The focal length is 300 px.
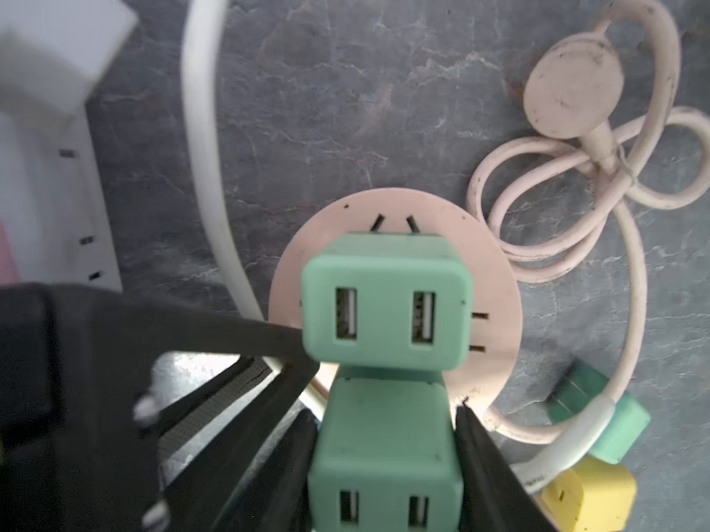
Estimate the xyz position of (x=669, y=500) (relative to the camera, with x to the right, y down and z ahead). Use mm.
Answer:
(265, 185, 232)

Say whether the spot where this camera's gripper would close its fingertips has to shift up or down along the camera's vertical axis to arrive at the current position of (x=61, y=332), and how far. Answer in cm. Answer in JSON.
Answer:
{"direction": "up", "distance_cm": 3.9}

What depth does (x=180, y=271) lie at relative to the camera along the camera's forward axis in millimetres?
142

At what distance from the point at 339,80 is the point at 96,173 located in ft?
0.35

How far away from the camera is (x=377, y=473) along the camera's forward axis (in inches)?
2.65

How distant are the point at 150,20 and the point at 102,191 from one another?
6.6 centimetres

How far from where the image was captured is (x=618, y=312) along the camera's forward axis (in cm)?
17.9

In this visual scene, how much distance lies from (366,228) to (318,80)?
0.07 metres

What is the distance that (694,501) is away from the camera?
23.8 centimetres

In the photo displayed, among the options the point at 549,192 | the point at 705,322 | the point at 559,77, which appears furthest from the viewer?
the point at 705,322

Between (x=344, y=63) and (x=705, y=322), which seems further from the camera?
(x=705, y=322)

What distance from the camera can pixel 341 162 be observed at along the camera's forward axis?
0.14m

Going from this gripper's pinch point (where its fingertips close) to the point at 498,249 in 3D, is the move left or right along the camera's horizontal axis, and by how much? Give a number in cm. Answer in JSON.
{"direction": "right", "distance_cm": 4.2}

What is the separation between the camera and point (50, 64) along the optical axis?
0.09m

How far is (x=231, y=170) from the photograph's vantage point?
136mm

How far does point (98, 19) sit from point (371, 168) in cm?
10.0

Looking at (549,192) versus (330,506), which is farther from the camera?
(549,192)

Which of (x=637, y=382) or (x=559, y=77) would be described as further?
(x=637, y=382)

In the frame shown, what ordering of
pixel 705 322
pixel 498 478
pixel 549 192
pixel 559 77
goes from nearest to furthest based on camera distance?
pixel 498 478, pixel 559 77, pixel 549 192, pixel 705 322

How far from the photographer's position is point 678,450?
0.22 metres

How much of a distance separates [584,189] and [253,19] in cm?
18.1

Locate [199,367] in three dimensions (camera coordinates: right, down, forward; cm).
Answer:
(-7.5, 4.6, 15.3)

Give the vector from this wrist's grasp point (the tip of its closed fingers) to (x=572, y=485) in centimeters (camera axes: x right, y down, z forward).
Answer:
(12.5, 7.7, 7.9)

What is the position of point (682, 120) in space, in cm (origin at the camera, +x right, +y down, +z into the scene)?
(16.5, -6.8, 13.5)

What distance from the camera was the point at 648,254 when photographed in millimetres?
174

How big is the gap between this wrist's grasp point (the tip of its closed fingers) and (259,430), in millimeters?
37
